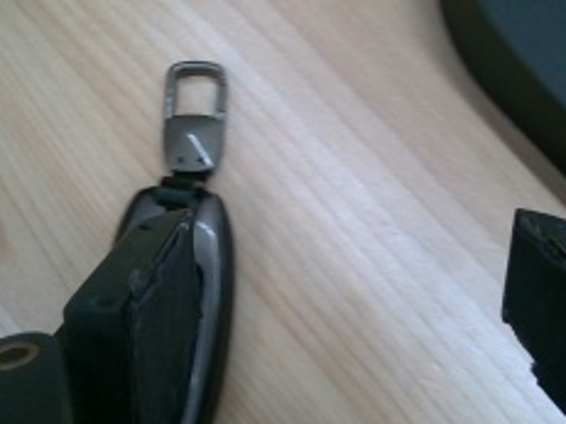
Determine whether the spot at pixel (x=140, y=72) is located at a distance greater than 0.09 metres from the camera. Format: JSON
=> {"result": true}
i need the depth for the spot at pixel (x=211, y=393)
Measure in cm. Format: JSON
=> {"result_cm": 16.3}
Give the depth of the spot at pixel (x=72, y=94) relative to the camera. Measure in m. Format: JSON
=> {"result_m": 0.197}
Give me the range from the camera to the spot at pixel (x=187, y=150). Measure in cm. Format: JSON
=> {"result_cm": 18.3}
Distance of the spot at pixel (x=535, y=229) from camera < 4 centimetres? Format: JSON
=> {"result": false}
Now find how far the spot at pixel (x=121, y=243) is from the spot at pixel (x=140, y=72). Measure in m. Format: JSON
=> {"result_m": 0.129}
